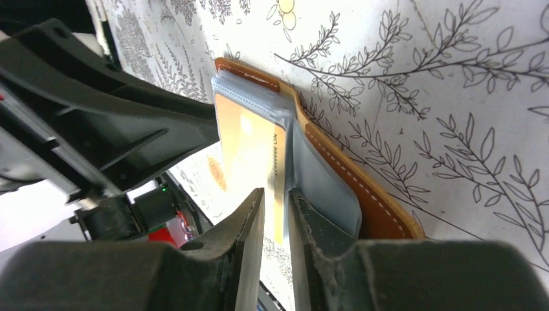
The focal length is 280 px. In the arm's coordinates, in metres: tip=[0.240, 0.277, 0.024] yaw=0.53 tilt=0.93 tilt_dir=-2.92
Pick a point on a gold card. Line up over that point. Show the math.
Gold card: at (252, 137)
Where the gripper would land: (276, 192)
Offset right in the picture ≈ -0.018 m
Offset up in the picture ≈ 0.026 m
Picture right, in the arm's axes = (cos(yaw), sin(yaw)) = (cos(0.53), sin(0.53)) = (0.863, 0.506)
Picture up, in the arm's axes = (-sin(yaw), cos(yaw)) = (-0.506, 0.863)
Move = offset right × picture right + offset up × picture up = -0.018 × (0.863, 0.506) + 0.026 × (-0.506, 0.863) = (-0.029, 0.013) m
Target = tip + move = (0.240, 0.277) + (-0.029, 0.013) = (0.211, 0.290) m
Length of the move = √((-0.029)² + 0.013²) = 0.032 m
Lined up before the move (within 0.02 m)? 0.032 ≥ 0.02, so no
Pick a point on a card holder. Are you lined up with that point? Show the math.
Card holder: at (388, 223)
Where the gripper would land: (276, 192)
Offset right in the picture ≈ 0.058 m
Offset up in the picture ≈ 0.024 m, ignoring height (the point only appears below the landing spot because of the viewpoint)
Picture right, in the arm's axes = (cos(yaw), sin(yaw)) = (cos(0.53), sin(0.53)) = (0.863, 0.506)
Picture up, in the arm's axes = (-sin(yaw), cos(yaw)) = (-0.506, 0.863)
Move = offset right × picture right + offset up × picture up = 0.058 × (0.863, 0.506) + 0.024 × (-0.506, 0.863) = (0.038, 0.050) m
Target = tip + move = (0.240, 0.277) + (0.038, 0.050) = (0.278, 0.327) m
Length of the move = √(0.038² + 0.050²) = 0.063 m
Lined up (within 0.02 m)? 0.063 ≥ 0.02, so no
